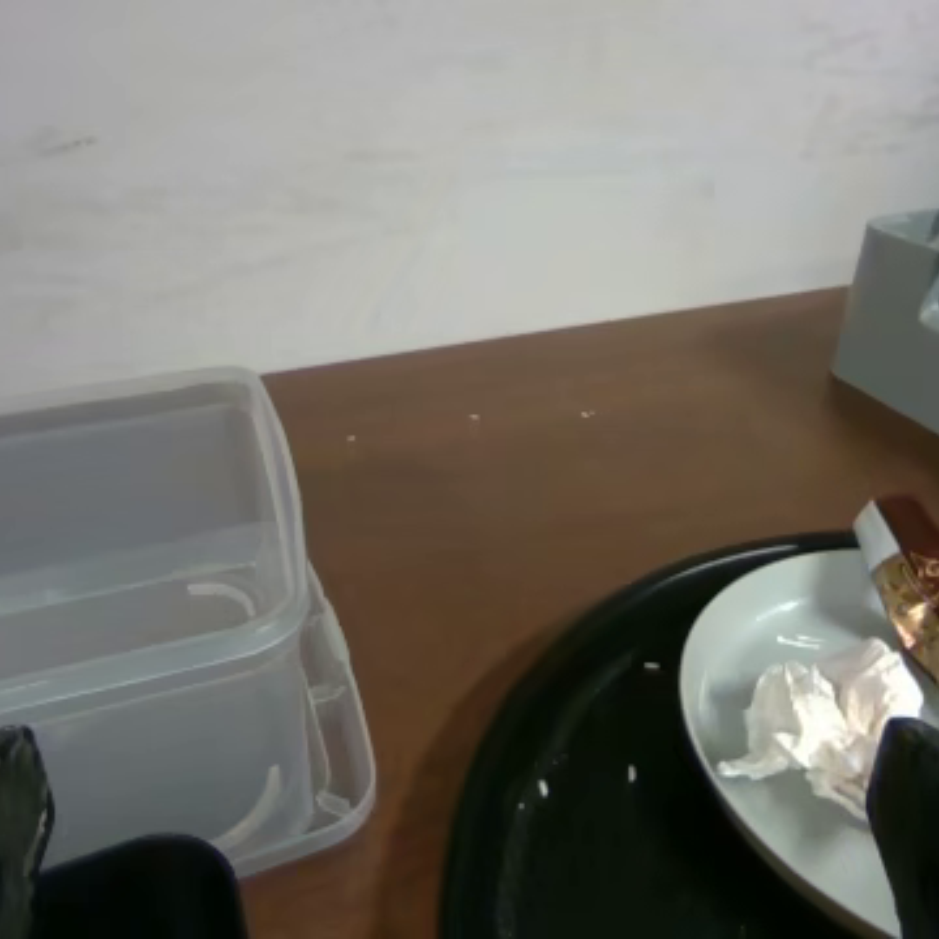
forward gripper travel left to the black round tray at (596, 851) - 12 centimetres
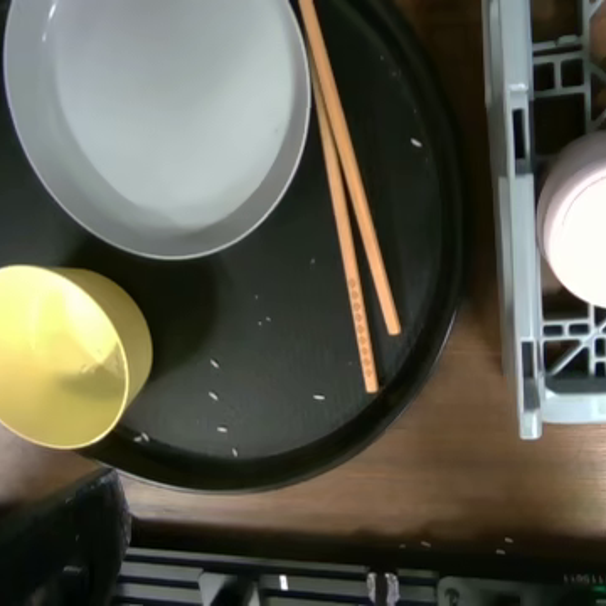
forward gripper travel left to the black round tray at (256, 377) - 24 centimetres
